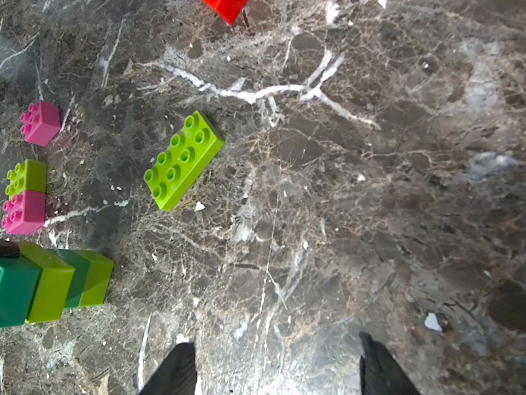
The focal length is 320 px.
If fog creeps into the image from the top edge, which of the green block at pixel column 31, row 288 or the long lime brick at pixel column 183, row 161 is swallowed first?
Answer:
The long lime brick.
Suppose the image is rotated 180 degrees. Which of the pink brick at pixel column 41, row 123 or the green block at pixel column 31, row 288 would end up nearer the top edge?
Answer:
The green block.
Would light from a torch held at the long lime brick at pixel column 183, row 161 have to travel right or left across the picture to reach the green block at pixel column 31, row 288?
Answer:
Left.
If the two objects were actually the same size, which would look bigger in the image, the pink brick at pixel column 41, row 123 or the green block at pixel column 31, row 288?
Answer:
The green block.
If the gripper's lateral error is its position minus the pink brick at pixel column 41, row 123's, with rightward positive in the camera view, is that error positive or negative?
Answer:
Positive.
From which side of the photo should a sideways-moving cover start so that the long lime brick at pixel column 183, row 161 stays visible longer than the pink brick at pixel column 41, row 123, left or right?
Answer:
Left.
